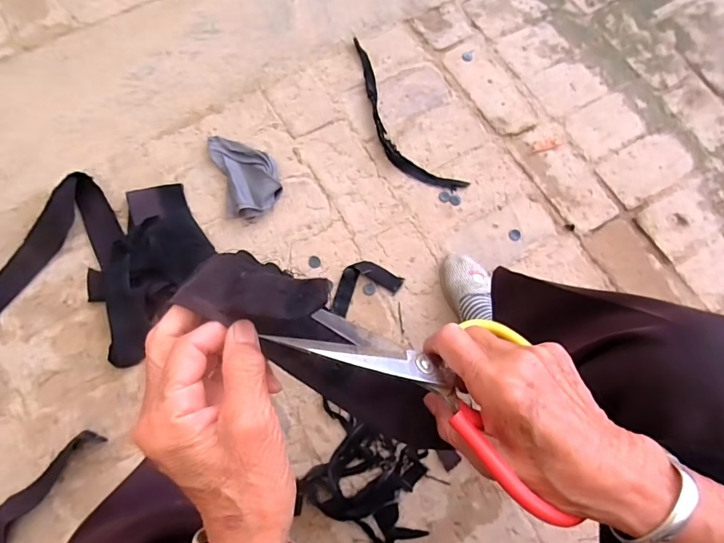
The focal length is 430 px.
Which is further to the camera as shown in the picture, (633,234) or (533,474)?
(633,234)

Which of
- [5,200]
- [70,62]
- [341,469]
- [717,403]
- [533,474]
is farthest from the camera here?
[70,62]

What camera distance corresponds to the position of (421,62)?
0.910 meters

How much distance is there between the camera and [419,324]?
0.761 meters

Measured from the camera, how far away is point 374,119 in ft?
2.795

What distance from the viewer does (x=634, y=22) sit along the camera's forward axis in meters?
0.968

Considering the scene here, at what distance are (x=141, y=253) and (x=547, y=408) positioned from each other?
2.273ft

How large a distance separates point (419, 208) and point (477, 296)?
0.691 feet

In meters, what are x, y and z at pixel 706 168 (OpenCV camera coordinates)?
(0.682, -0.204, 0.854)

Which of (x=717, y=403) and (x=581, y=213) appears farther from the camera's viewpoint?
(x=581, y=213)

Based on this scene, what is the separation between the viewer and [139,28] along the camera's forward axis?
912 mm

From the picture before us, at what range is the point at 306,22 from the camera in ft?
3.062

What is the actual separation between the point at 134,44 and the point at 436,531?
108.4 centimetres

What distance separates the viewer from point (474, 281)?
72.7 centimetres

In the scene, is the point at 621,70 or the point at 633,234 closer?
the point at 633,234

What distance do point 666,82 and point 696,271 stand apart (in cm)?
40.9

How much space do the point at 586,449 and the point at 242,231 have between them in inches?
26.47

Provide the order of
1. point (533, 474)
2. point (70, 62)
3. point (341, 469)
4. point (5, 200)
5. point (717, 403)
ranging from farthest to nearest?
point (70, 62) → point (5, 200) → point (341, 469) → point (717, 403) → point (533, 474)

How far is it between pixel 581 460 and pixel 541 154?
752mm

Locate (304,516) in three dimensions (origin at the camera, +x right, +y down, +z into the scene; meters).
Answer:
(-0.090, 0.379, 0.667)

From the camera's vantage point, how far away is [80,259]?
765 mm

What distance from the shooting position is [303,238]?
79.2 centimetres

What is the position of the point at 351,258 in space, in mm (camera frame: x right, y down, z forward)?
(-20, -24, 785)
